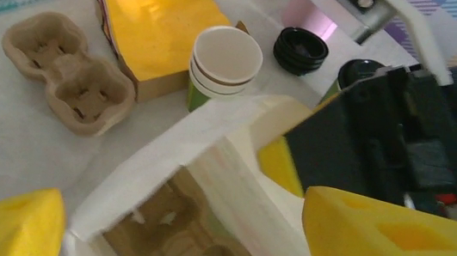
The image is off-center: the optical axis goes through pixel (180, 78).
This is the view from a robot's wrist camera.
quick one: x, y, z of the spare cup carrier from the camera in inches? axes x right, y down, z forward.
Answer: (-6.1, -0.3, 18.5)
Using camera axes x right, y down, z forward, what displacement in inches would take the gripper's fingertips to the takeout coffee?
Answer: (2.3, -2.5, 12.9)
